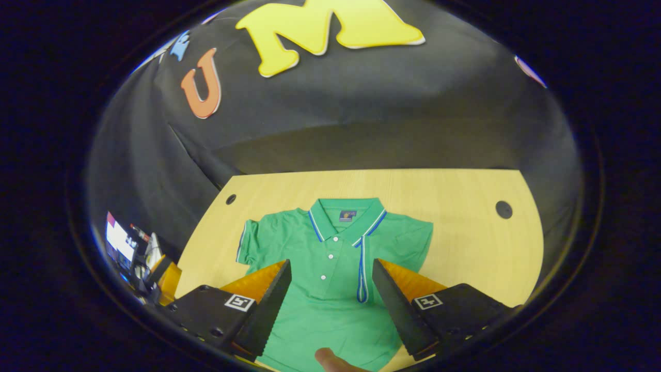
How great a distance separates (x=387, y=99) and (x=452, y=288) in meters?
0.31

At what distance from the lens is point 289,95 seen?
298mm

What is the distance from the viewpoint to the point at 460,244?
23.5 cm

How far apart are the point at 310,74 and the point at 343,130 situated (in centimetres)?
16.0

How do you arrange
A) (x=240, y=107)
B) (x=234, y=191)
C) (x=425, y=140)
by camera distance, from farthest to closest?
(x=234, y=191), (x=240, y=107), (x=425, y=140)

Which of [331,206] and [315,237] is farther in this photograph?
[331,206]

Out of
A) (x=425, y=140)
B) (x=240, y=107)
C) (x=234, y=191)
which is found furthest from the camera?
(x=234, y=191)

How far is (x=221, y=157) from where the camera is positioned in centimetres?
59.3

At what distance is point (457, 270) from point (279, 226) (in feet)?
1.34

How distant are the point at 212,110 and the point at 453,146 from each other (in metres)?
0.71

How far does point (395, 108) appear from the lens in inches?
10.06

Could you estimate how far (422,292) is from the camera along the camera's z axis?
0.08 m

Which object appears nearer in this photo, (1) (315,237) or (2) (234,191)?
(1) (315,237)

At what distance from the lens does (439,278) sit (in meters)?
0.21

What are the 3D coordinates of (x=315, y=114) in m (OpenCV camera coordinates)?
(-0.035, -0.187, 0.323)

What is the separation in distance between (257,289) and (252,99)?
443 mm

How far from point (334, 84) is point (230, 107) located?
0.33 metres

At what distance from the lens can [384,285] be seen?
10.7cm

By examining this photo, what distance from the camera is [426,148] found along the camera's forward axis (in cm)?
32.1

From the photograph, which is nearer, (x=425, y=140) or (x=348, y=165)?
(x=425, y=140)

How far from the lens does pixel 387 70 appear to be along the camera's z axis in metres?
0.20

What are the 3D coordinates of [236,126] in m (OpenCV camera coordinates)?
(-0.293, -0.225, 0.413)

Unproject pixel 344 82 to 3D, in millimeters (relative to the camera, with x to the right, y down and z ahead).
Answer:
(23, -224, 243)
